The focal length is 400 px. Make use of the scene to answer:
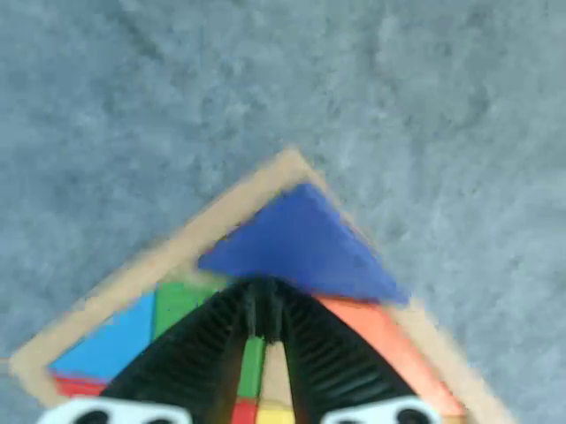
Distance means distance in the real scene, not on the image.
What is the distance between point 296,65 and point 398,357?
0.10 metres

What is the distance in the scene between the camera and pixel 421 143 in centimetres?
12.0

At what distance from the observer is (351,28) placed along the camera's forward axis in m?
0.11

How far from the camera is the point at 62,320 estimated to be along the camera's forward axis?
124 mm

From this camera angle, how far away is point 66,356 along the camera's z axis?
125 millimetres

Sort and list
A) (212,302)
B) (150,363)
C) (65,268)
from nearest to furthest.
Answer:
(150,363) → (212,302) → (65,268)

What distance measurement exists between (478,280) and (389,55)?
7.5 cm

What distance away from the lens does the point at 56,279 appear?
0.13m

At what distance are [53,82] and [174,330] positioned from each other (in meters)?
0.08

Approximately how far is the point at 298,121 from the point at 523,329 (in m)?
0.10

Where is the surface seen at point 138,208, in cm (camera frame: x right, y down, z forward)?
(-4.8, -0.1, 12.5)

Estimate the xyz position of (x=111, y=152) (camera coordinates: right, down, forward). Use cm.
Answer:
(-5.5, -1.8, 12.2)

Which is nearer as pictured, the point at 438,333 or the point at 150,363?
the point at 150,363

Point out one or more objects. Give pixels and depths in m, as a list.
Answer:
- dark blue triangle (297, 243): 0.122 m

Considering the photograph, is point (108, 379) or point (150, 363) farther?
point (108, 379)

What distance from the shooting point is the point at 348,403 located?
0.08 m

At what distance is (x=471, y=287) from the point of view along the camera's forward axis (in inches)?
5.06

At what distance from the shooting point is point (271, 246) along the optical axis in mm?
122
